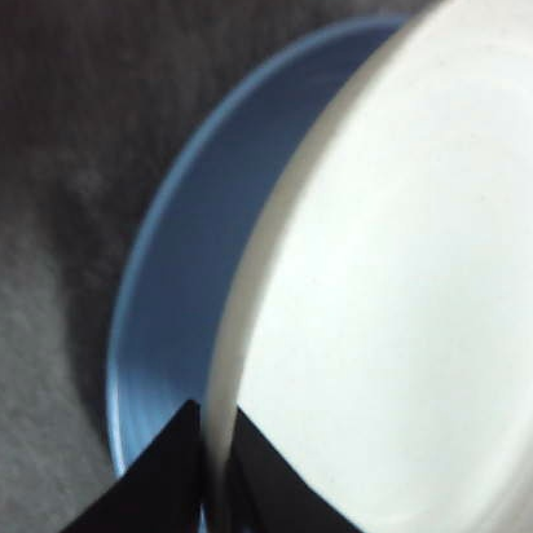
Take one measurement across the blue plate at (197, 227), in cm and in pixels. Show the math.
Real size ≈ 12.3 cm
Edge pixels: (109, 430), (320, 30)
Size in pixels = √((320 − 109)² + (430 − 30)²) = 452 px
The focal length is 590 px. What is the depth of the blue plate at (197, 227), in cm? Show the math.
Depth = focal length × real size / size in pixels = 590 × 12.3 / 452 = 16.1 cm
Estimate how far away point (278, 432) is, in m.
0.143
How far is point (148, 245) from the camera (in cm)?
15.5
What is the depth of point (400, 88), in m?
0.132
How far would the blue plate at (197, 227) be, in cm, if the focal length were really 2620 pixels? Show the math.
Depth = focal length × real size / size in pixels = 2620 × 12.3 / 452 = 71.3 cm
